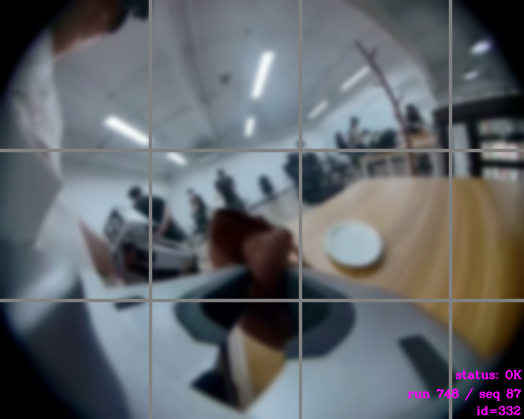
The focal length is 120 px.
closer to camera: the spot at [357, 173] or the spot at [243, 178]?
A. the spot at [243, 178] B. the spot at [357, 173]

B.

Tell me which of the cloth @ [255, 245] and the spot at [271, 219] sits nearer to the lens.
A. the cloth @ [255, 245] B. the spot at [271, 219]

A.

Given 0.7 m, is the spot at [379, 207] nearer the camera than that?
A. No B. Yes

B.

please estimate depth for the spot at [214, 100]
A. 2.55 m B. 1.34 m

A.

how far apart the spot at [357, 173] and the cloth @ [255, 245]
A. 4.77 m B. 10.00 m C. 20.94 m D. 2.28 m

A.

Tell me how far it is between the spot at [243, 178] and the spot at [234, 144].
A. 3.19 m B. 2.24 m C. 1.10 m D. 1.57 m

D.

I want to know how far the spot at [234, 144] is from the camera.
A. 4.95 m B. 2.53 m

A.

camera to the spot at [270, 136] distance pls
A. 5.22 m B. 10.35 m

A.

